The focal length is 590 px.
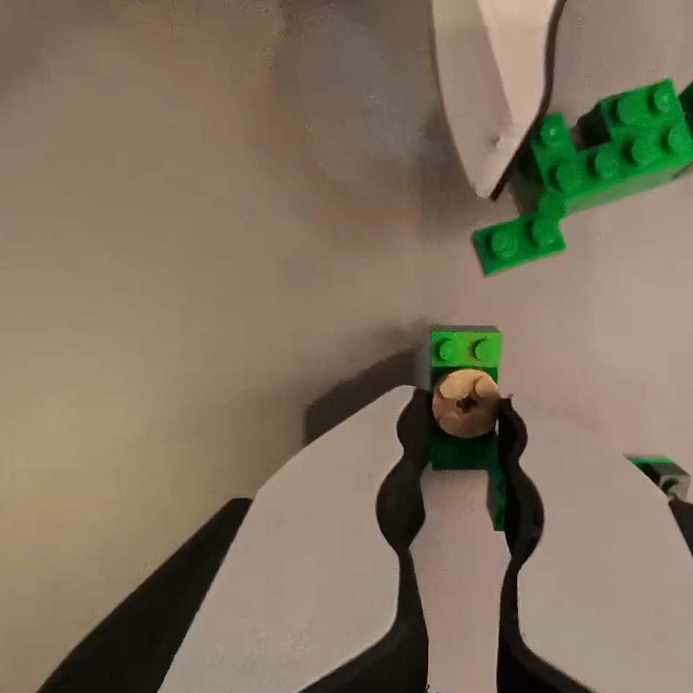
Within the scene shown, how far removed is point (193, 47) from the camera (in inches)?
6.36

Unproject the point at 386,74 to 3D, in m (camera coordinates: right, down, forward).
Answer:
(0.013, -0.067, 0.165)

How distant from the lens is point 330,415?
0.543 ft

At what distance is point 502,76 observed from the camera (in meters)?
0.100

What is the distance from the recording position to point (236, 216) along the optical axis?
16.3 centimetres

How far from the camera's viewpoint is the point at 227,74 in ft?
0.533

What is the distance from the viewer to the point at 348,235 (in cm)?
16.5

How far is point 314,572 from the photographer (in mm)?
79

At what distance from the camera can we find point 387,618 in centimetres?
7.0

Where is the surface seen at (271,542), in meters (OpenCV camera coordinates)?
(-0.010, 0.029, 0.086)

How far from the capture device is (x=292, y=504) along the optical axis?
93 mm
